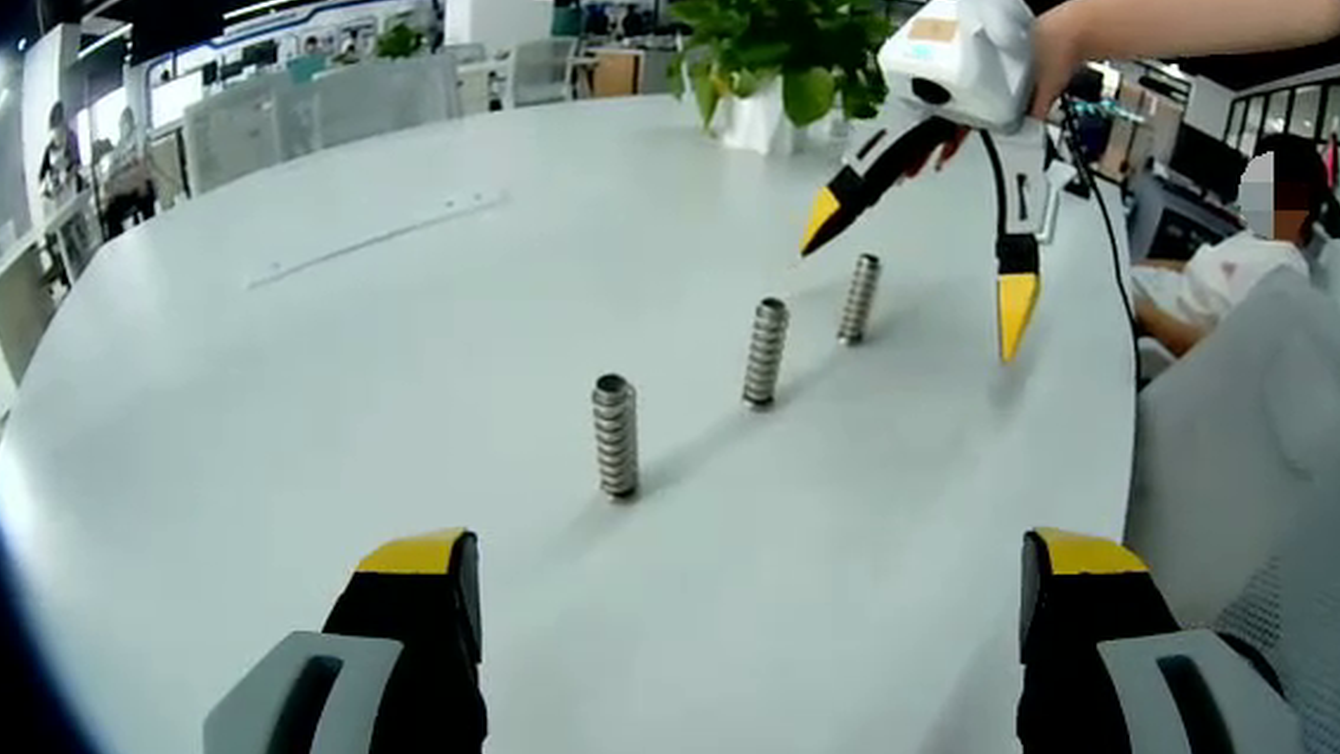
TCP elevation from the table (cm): 5.9
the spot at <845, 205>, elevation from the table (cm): 7.5
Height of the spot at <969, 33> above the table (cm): 19.5
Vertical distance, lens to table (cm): 16.9
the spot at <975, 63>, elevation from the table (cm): 18.1
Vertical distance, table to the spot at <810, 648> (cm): 0.0
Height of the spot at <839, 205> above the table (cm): 7.4
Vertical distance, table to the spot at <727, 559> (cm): 0.0
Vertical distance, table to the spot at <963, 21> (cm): 20.0
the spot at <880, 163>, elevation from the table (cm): 10.6
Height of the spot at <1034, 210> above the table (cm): 11.5
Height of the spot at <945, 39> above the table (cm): 18.9
